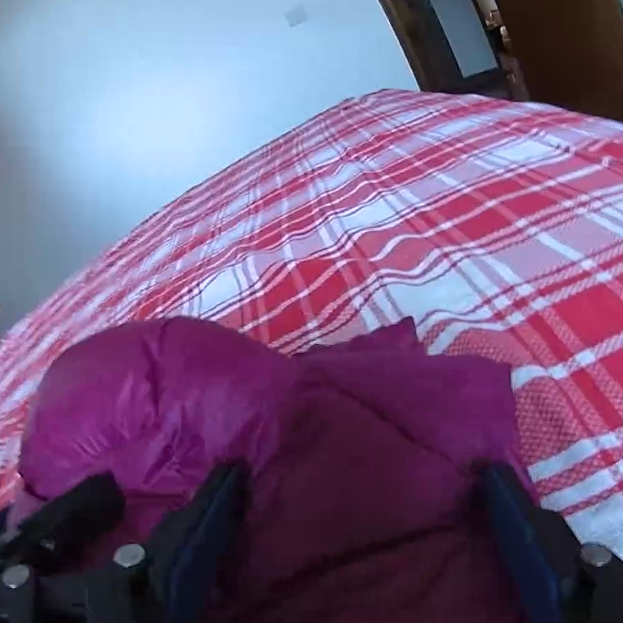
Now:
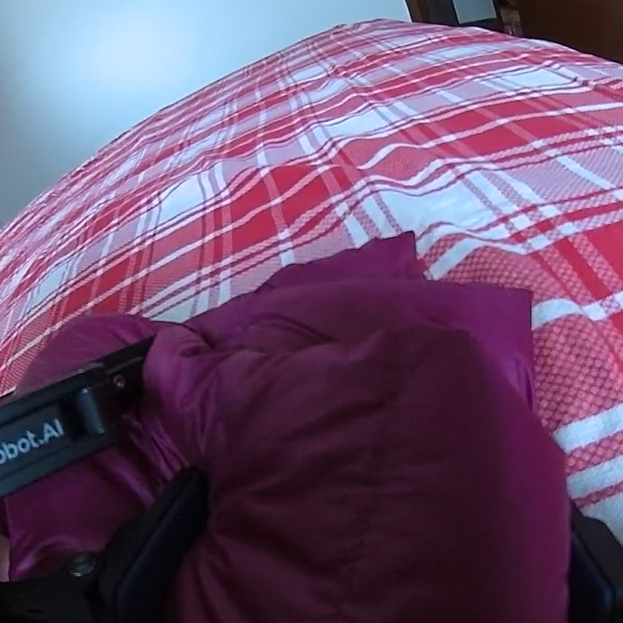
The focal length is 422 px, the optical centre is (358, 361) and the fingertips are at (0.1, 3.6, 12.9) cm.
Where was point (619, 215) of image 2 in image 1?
[583, 284]
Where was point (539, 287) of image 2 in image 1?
[510, 357]
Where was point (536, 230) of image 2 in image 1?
[513, 308]
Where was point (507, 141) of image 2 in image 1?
[495, 223]
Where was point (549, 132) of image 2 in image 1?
[531, 210]
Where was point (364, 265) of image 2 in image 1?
[376, 345]
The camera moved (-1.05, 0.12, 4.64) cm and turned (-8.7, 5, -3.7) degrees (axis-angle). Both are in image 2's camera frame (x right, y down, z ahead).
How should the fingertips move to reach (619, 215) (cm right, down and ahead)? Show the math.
Match in image 1: (583, 284)
Lens distortion: too large to triangulate
Depth by eye ≈ 15.7 cm
Right of the camera ≈ 11.9 cm
Down from the camera ≈ -6.6 cm
From the fingertips = (right, down, depth) − fingertips = (11.9, -6.6, 15.7) − (0.1, 3.6, 12.9) = (11.8, -10.2, 2.8) cm
Is that point where the fingertips would close? no
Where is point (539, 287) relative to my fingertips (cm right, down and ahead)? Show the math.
Match in image 1: (510, 357)
Lens distortion: noticeable, but triangulation still works here
With the camera's turn undone = (510, 357) rotated by (8.7, -5, 3.7) degrees = (473, 302)
Shift in x = 473 − 539 = -66 px
Pixels from centre = 473 − 358 = 115 px
Depth = (focal length × move right − pixels from centre × move ahead) / shift = (422 × (-1.05) − 115 × 4.64) / (-66) = (-443.1 − 533.6) / (-66) = -976.7 / (-66) = 14.8 cm
Right of the camera ≈ 6.9 cm
Down from the camera ≈ -2.8 cm
From the fingertips = (right, down, depth) − fingertips = (6.9, -2.8, 14.8) − (0.1, 3.6, 12.9) = (6.8, -6.4, 1.9) cm
Is that point where the fingertips would close? no
